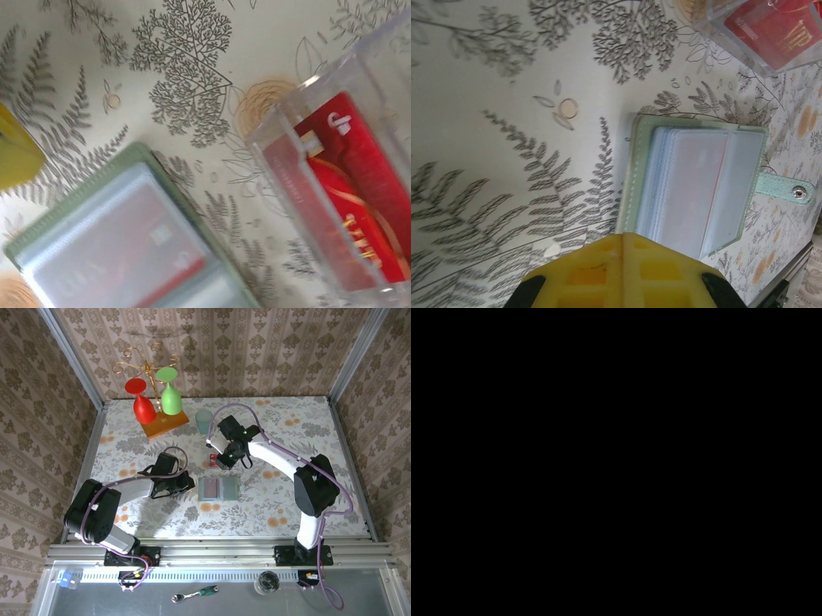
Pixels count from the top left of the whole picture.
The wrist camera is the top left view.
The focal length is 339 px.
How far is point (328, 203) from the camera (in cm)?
15.9
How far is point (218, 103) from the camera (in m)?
0.186
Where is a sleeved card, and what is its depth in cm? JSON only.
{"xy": [118, 254], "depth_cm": 18.2}
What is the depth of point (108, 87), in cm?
19.2
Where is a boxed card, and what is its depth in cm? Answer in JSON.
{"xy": [365, 211], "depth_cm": 14.9}
